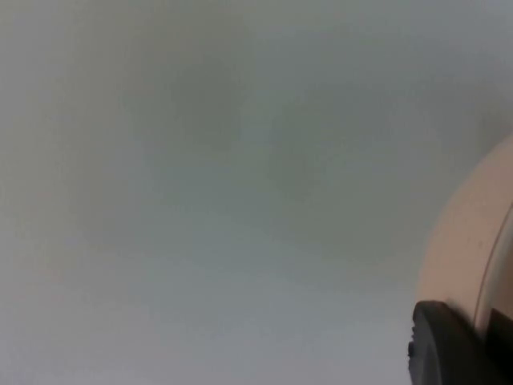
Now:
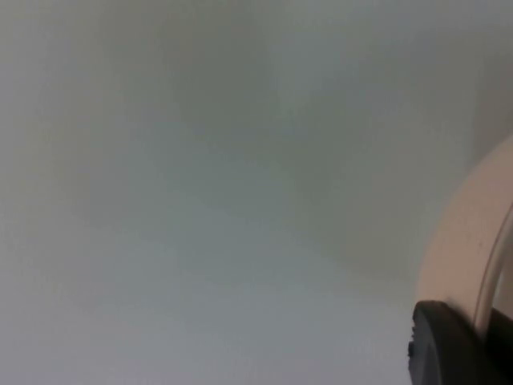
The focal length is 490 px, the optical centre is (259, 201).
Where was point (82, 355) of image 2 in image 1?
[120, 368]
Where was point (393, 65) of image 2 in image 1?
[390, 114]
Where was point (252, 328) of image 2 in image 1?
[272, 341]
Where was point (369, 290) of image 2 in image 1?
[375, 307]
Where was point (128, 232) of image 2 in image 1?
[164, 256]
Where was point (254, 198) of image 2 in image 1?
[274, 226]
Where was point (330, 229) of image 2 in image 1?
[340, 253]
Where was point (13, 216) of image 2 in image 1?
[63, 243]
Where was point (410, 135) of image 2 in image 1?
[406, 172]
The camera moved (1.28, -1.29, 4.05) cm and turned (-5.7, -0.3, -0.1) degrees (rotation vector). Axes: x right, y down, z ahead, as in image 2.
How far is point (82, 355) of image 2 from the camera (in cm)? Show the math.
Same point in image 1: (120, 368)
Lens distortion: small
Corrected for the turn = (120, 368) rotated by (5.7, 0.3, 0.1) degrees = (126, 315)
Parallax in x = 126 − 82 = 44 px
Pixels from centre = 126 − 259 = -133 px
Depth = (focal length × move right − pixels from centre × move ahead) ÷ parallax = (490 × 1.28 − (-133) × 4.05) ÷ 44 = (627.2 − (-538.65)) ÷ 44 = 1165.85 ÷ 44 = 26.5 cm
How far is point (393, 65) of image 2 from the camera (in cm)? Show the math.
Same point in image 1: (390, 114)
Lens distortion: small
Corrected for the turn = (390, 114) rotated by (5.7, 0.3, 0.1) degrees = (396, 63)
Parallax in x = 396 − 393 = 3 px, too small to triangulate
Depth ≈ 23.5 cm
